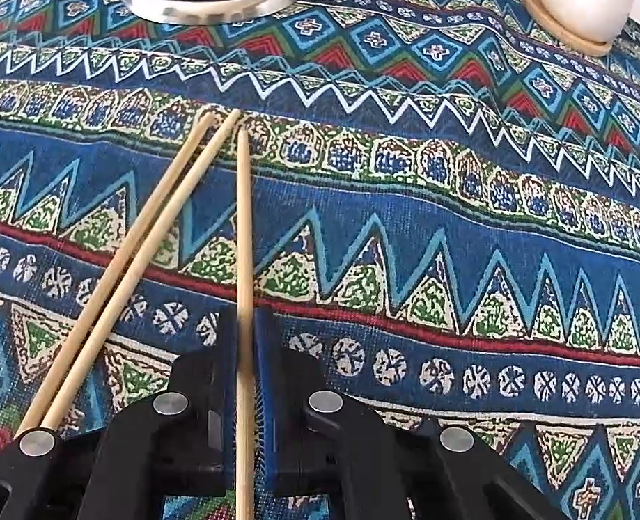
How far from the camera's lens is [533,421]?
129 mm

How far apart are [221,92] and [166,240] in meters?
0.08

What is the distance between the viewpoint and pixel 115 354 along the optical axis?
4.72 inches

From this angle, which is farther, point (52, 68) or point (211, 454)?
point (52, 68)

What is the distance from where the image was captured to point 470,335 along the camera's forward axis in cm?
14.0

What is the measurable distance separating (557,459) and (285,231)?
130mm

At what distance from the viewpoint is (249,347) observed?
116 mm

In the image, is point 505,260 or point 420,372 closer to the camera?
point 420,372

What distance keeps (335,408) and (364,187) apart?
0.327 ft

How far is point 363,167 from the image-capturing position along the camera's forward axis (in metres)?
0.17

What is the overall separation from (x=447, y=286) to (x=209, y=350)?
0.09 metres

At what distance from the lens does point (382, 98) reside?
183 millimetres

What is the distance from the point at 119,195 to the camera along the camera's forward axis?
0.14m

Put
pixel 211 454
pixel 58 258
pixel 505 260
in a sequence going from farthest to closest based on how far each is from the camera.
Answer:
1. pixel 505 260
2. pixel 58 258
3. pixel 211 454

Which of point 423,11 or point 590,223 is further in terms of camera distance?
point 423,11

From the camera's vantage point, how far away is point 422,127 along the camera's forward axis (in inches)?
6.95

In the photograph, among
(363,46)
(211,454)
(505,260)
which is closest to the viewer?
(211,454)

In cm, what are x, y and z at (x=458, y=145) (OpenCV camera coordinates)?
(6.1, -4.7, 17.4)

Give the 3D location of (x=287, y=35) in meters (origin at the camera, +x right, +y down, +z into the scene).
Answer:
(-0.013, -0.116, 0.200)

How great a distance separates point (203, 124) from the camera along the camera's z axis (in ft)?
0.54

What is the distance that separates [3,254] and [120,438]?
0.11m

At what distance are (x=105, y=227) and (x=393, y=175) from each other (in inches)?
4.35

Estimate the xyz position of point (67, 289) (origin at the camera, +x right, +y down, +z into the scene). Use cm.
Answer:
(-8.4, 1.2, 12.6)
